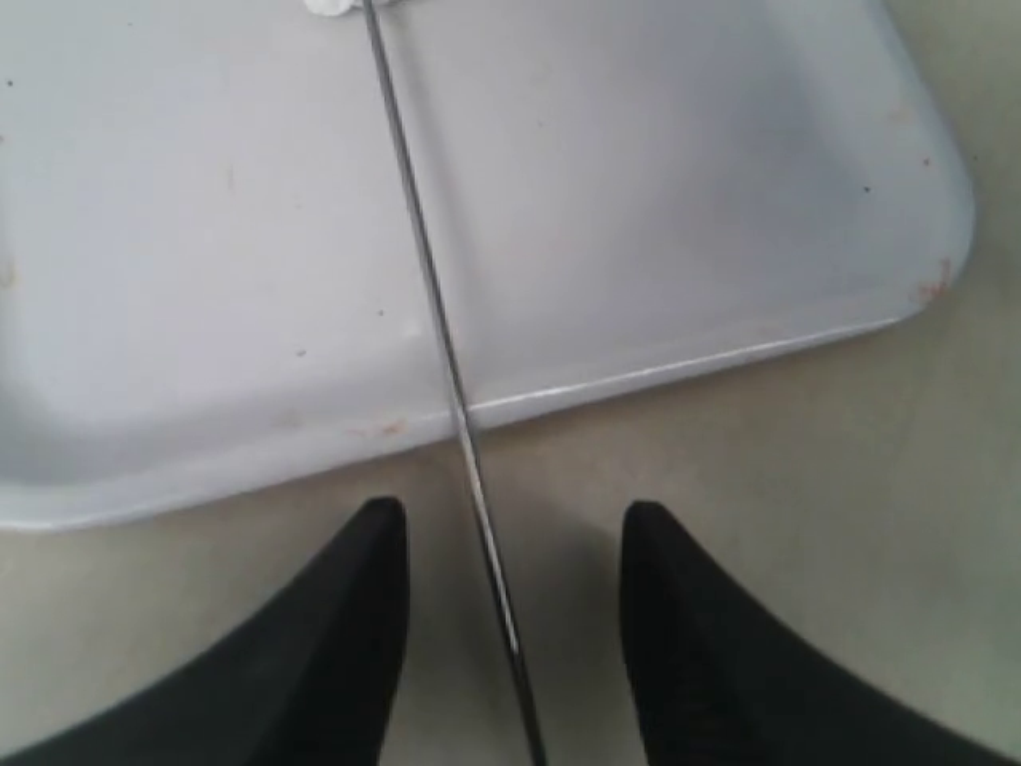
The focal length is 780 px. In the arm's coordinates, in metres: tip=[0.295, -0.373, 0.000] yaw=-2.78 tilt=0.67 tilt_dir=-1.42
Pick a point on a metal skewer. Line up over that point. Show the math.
Metal skewer: at (495, 562)
Going straight down, the gripper lands at: (508, 558)
Offset right in the image ≈ -0.002 m
Offset up in the image ≈ 0.000 m
Image right, in the arm's axes = (cos(yaw), sin(yaw)) = (cos(-2.78), sin(-2.78)) = (-0.935, -0.354)
Image up, in the arm's axes = (-sin(yaw), cos(yaw)) = (0.354, -0.935)
Move = offset right × image right + offset up × image up = -0.002 × (-0.935, -0.354) + 0.000 × (0.354, -0.935) = (0.002, 0.001) m
Goal = tip + move = (0.295, -0.373) + (0.002, 0.001) = (0.297, -0.372) m
Length of the move = √(0.002² + 0.001²) = 0.002 m
Already lined up (within 0.02 m)? 0.002 < 0.02, so yes
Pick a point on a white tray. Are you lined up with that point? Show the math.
White tray: at (675, 190)
Going straight down, the gripper lands at: (508, 558)
Offset right in the image ≈ 0.033 m
Offset up in the image ≈ 0.071 m
Image right, in the arm's axes = (cos(yaw), sin(yaw)) = (cos(-2.78), sin(-2.78)) = (-0.935, -0.354)
Image up, in the arm's axes = (-sin(yaw), cos(yaw)) = (0.354, -0.935)
Move = offset right × image right + offset up × image up = 0.033 × (-0.935, -0.354) + 0.071 × (0.354, -0.935) = (-0.006, -0.078) m
Goal = tip + move = (0.295, -0.373) + (-0.006, -0.078) = (0.289, -0.451) m
Length of the move = √((-0.006)² + (-0.078)²) = 0.078 m
Lined up (within 0.02 m)? 0.078 ≥ 0.02, so no
